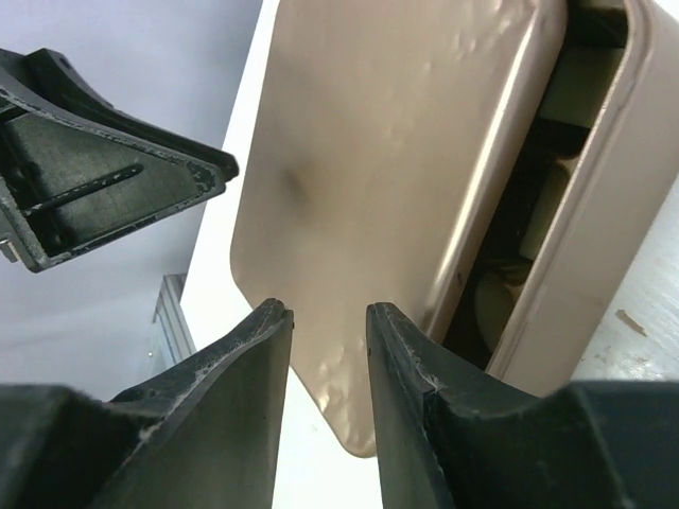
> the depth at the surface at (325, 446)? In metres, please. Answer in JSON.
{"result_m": 0.323}
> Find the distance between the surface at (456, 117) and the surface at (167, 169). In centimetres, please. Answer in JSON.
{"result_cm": 12.4}
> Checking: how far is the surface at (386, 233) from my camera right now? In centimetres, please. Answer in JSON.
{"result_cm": 17.4}
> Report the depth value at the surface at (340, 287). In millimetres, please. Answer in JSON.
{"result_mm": 197}
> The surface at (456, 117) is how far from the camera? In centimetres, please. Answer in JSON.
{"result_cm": 14.7}
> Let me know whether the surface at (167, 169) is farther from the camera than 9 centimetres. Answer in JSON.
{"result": true}
